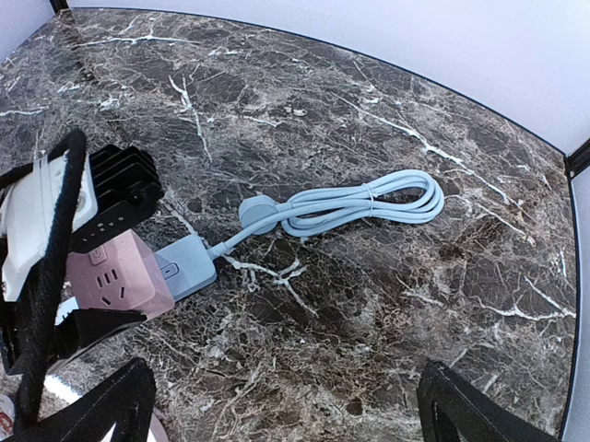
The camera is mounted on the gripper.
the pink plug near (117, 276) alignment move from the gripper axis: left by 11.6 cm; down by 3.0 cm
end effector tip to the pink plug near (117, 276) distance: 15.4 cm
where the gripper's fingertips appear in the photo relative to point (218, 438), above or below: above
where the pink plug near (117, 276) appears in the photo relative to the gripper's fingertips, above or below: above
